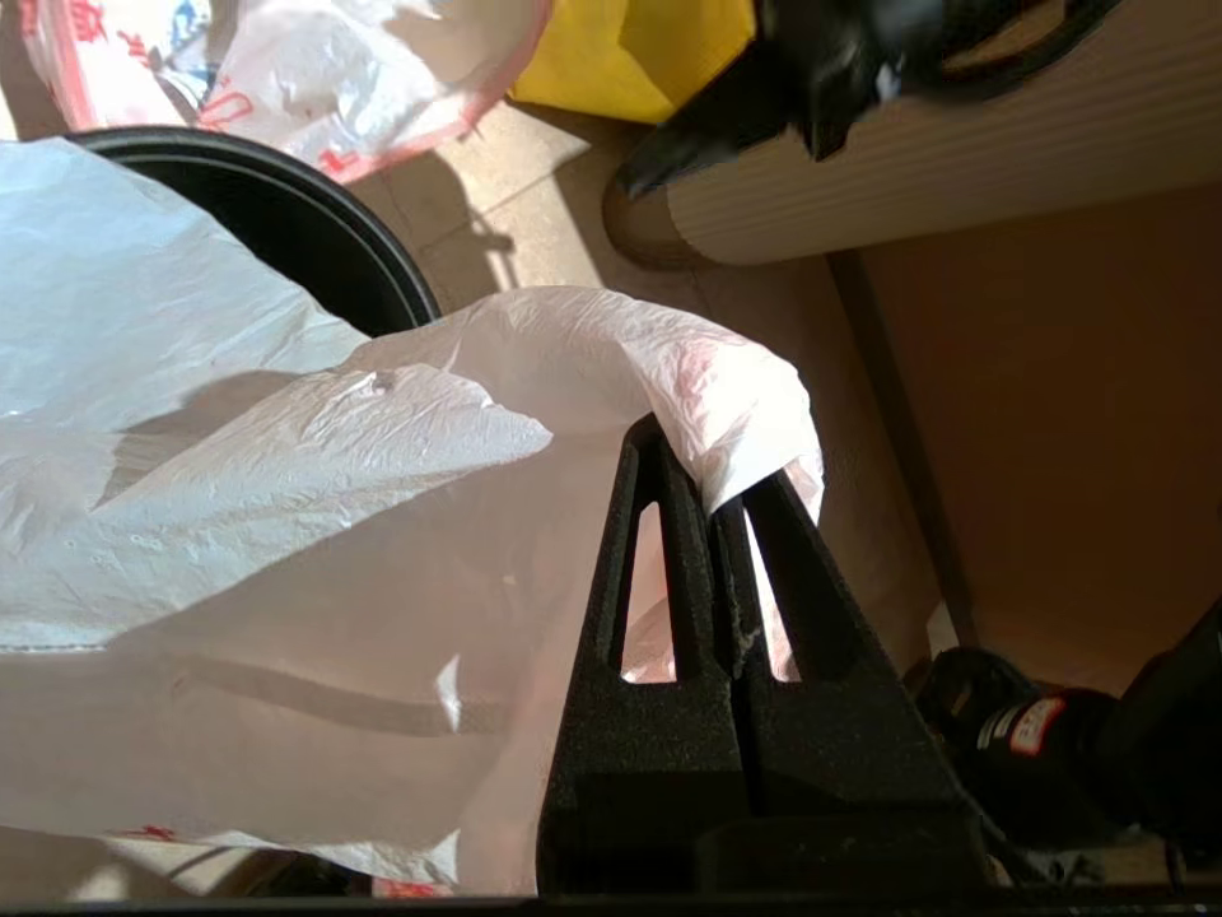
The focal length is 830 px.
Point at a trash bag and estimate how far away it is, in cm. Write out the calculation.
Position in the image: (346, 80)
Endpoints: (51, 91), (504, 91)
Span in pixels = 504 − 51 = 453 px
Actual span ≈ 26.7 cm
Distance = focal length × actual span ÷ span in pixels = 830 × 26.7 ÷ 453 = 48.9 cm
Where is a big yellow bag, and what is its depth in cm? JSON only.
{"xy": [630, 52], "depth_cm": 71.8}
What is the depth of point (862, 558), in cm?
130.1
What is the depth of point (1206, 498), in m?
1.01
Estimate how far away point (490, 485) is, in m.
0.19
